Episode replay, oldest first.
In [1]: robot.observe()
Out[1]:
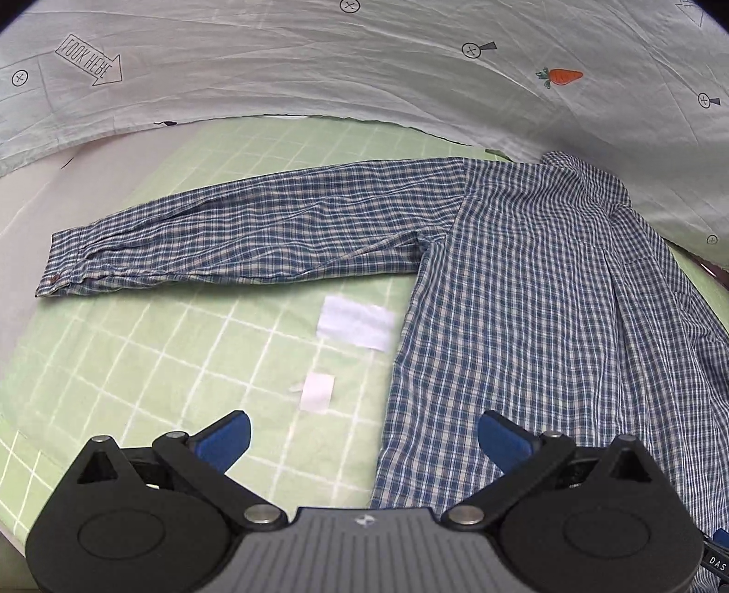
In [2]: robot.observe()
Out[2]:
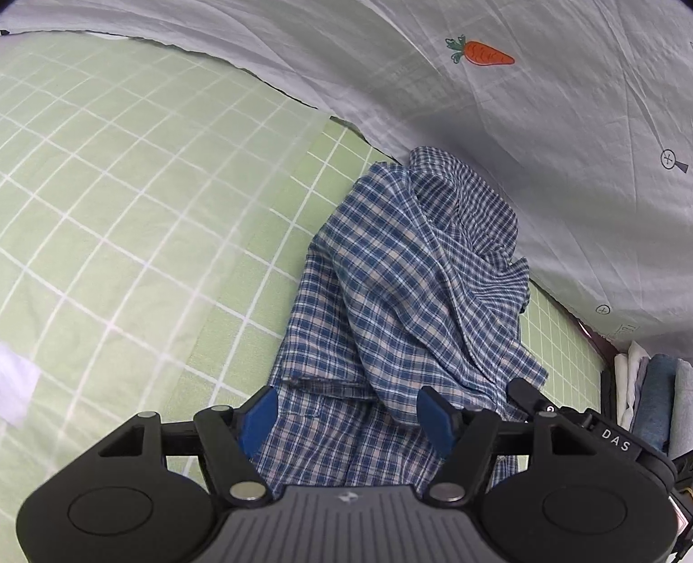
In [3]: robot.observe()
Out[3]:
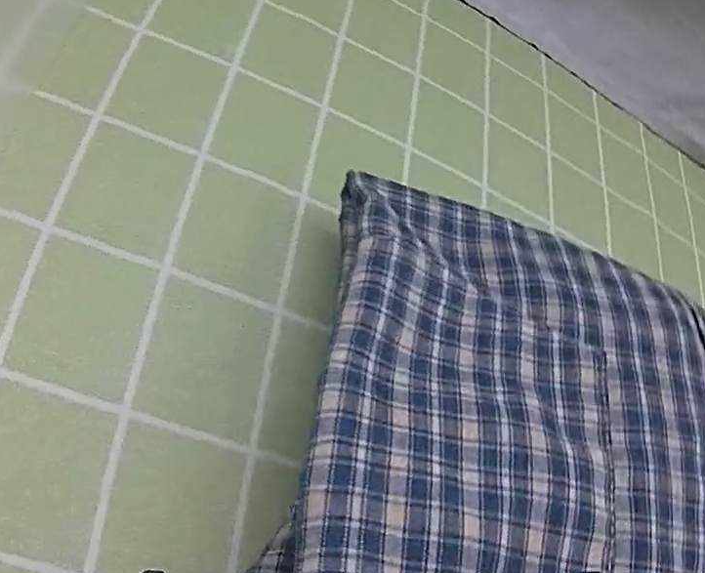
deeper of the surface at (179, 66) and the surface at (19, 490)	The surface at (179, 66)
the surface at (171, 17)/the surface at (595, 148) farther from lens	The surface at (595, 148)
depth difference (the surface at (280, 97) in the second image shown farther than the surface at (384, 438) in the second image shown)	0.132 m
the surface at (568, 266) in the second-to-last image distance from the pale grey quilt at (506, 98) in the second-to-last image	0.275 m
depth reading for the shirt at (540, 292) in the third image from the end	0.320 m
